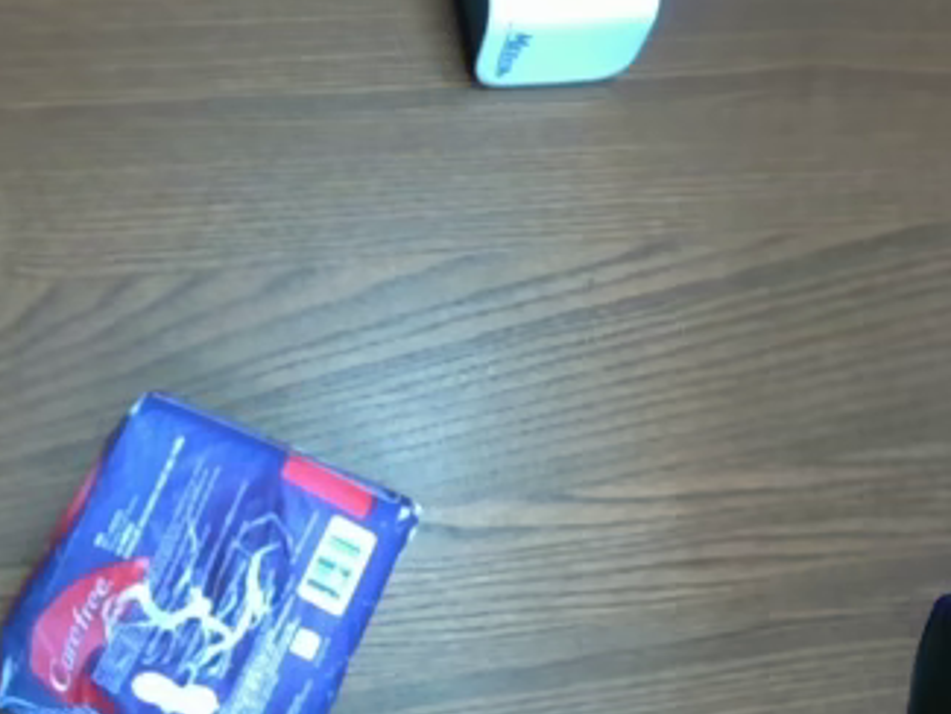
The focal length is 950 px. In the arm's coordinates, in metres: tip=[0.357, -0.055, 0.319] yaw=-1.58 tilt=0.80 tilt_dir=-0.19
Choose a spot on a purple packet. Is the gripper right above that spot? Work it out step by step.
Purple packet: pixel (203, 589)
Spot straight below the gripper: (255, 638)
Error right in the image ≈ -0.019 m
Error up in the image ≈ 0.017 m
Image right, in the arm's axes = (cos(yaw), sin(yaw)) = (cos(-1.58), sin(-1.58)) = (-0.009, -1.000)
Image up, in the arm's axes = (-sin(yaw), cos(yaw)) = (1.000, -0.009)
Move = error right × image right + error up × image up = -0.019 × (-0.009, -1.000) + 0.017 × (1.000, -0.009) = (0.017, 0.019) m
Target = tip + move = (0.357, -0.055) + (0.017, 0.019) = (0.374, -0.036) m
Distance to move = √(0.017² + 0.019²) = 0.025 m
Lined up (within 0.02 m)? 0.025 ≥ 0.02, so no
